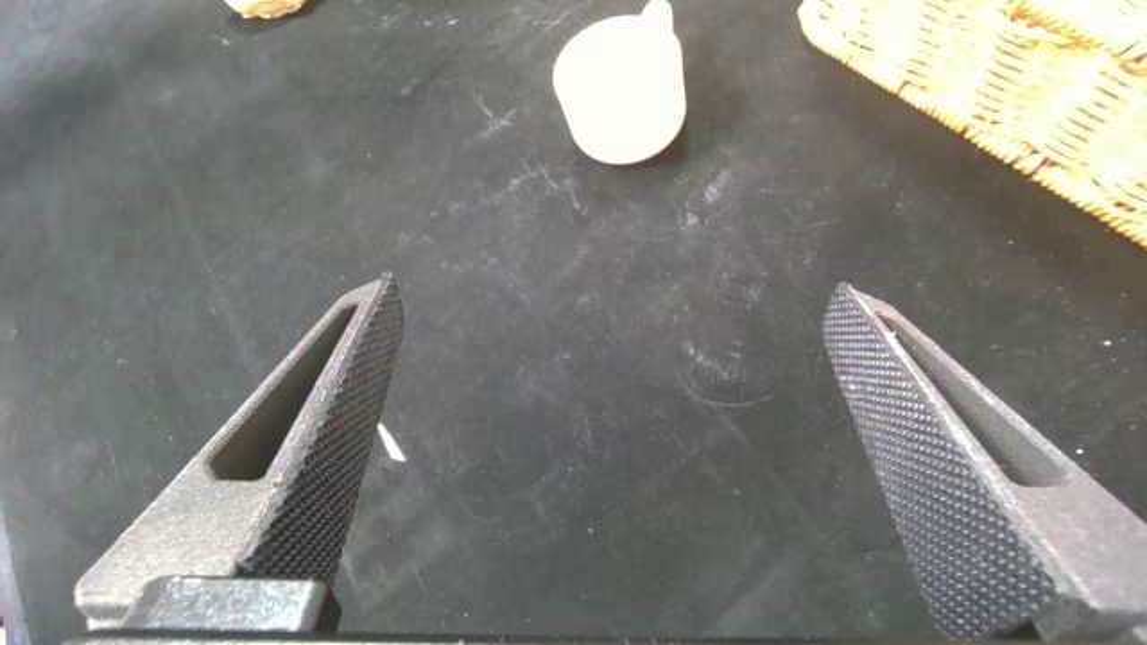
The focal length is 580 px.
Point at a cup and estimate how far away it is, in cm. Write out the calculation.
Location: (620, 94)
Opposite edges: (563, 113), (682, 67)
Apparent span = √((682 − 563)² + (113 − 67)²) = 128 px
Real span ≈ 5.4 cm
Depth = focal length × real span / apparent span = 580 × 5.4 / 128 = 24.5 cm
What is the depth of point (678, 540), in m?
0.213
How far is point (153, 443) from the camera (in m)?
0.288
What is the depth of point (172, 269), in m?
0.327
